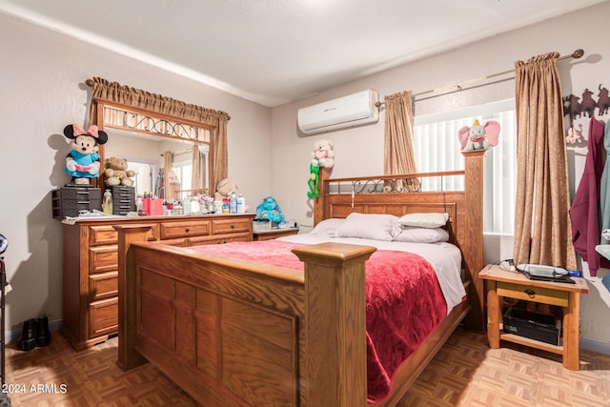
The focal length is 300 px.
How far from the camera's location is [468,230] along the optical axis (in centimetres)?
255

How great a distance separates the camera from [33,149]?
244cm

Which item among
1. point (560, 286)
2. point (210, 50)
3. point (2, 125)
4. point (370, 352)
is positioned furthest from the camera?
point (210, 50)

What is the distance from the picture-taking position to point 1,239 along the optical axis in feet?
5.30

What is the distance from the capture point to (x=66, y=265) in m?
2.50

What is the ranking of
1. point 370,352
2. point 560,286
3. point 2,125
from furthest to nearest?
1. point 2,125
2. point 560,286
3. point 370,352

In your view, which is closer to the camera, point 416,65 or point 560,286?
point 560,286

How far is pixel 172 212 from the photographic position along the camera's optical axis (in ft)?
10.4

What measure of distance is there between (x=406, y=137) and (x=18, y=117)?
3374mm

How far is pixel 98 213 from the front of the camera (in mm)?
2465

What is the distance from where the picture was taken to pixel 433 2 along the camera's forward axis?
2211mm

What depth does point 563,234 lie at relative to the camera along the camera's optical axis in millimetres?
2258

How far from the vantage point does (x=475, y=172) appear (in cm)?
251

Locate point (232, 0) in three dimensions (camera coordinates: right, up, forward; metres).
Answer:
(-0.53, 1.47, 2.17)

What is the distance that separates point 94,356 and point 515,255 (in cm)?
326

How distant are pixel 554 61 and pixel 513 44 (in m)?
0.40

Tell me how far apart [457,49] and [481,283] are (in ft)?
7.11

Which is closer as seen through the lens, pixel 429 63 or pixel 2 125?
pixel 2 125

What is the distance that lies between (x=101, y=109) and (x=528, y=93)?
364 cm

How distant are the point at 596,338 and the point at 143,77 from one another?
4.51 m

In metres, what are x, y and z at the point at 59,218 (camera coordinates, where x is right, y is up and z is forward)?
(-2.03, -0.13, 2.48)

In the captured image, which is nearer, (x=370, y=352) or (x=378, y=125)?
(x=370, y=352)

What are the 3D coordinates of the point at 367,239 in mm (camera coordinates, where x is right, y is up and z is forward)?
(562, -326, 2701)
